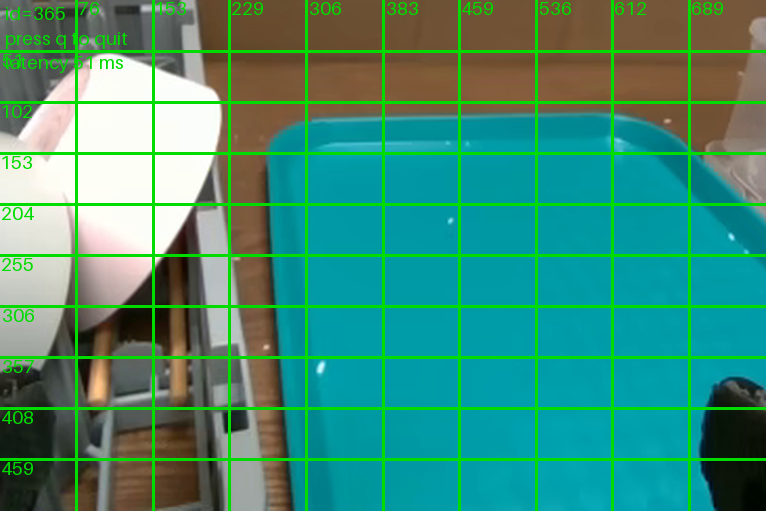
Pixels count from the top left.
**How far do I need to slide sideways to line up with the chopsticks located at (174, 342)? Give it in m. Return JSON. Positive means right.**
{"right_m": -0.086}

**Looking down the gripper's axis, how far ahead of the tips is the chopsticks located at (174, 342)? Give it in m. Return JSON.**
{"estimate_m": 0.151}

